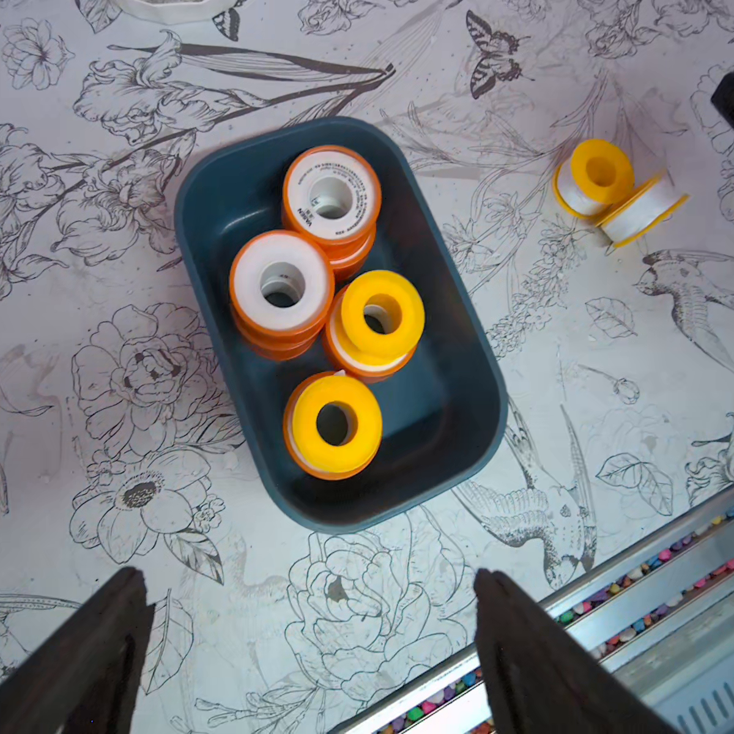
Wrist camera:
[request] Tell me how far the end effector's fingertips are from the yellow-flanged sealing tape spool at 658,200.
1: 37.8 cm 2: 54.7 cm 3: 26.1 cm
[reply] 1
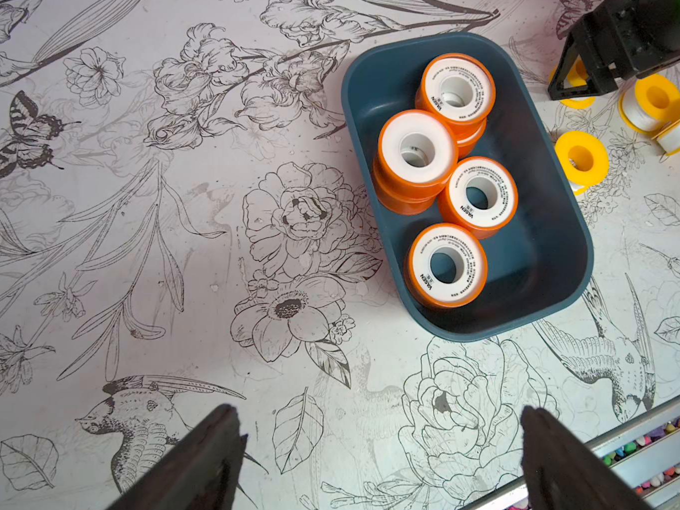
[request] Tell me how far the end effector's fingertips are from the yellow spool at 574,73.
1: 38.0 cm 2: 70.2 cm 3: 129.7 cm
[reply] 1
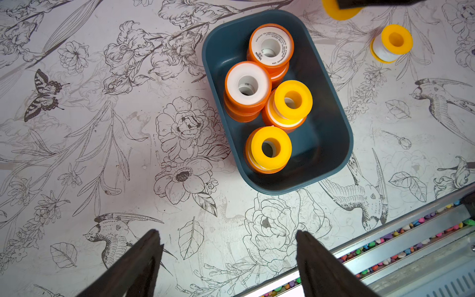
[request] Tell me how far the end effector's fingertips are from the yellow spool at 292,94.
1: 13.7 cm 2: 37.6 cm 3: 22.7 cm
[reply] 3
